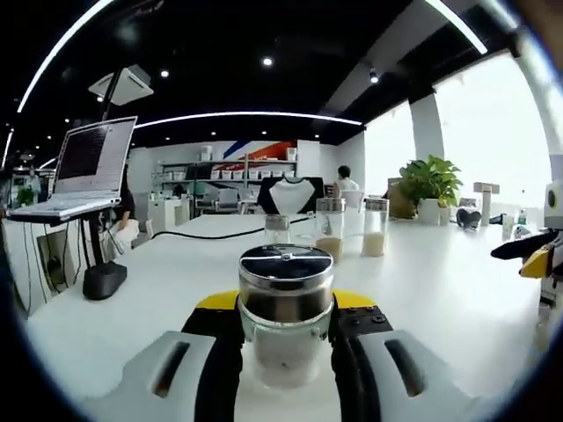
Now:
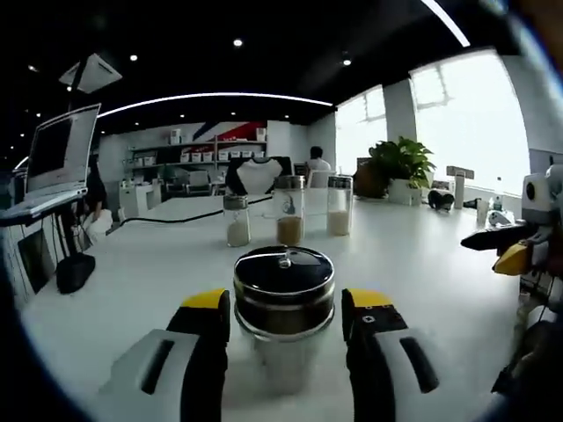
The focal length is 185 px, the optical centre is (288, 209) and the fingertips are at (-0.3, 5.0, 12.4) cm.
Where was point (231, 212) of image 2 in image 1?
[272, 232]
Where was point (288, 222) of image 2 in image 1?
[326, 243]
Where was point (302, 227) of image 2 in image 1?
[341, 248]
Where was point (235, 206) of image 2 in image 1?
[276, 226]
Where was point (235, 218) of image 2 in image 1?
[275, 238]
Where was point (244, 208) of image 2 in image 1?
[285, 229]
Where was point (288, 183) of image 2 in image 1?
[329, 205]
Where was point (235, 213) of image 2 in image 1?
[275, 233]
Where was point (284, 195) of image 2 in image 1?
[324, 217]
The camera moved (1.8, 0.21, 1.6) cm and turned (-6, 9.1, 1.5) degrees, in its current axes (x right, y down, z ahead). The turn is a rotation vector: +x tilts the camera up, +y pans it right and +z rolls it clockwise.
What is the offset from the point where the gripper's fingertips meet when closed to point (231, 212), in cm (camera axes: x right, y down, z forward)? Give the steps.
Same point in image 1: (272, 232)
Lens distortion: too large to triangulate
Depth by eye ≈ 30.1 cm
Right of the camera ≈ -9.5 cm
Down from the camera ≈ 0.4 cm
Offset = (right, down, depth) - fingertips = (-9.5, 0.4, 30.1) - (-0.3, 5.0, 12.4) = (-9.2, -4.6, 17.7) cm
Is that point where the fingertips would close? no
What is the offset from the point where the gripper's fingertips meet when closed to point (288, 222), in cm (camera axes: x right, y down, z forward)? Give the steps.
Same point in image 1: (326, 243)
Lens distortion: small
Without the rotation = (326, 243) rotated by (6, -9.1, -1.5) degrees = (296, 222)
Parallax in x = 296 - 288 = 8 px, too small to triangulate
Depth by eye ≈ 31.4 cm
Right of the camera = (x - centre x) × depth / focal length = (288 - 288) × 31.4 / 185 = 0.0 cm
Down from the camera = (y - centre y) × depth / focal length = (222 - 209) × 31.4 / 185 = 2.2 cm
Offset = (right, down, depth) - fingertips = (0.0, 2.2, 31.4) - (-0.3, 5.0, 12.4) = (0.3, -2.8, 19.0) cm
Is that point where the fingertips would close? no
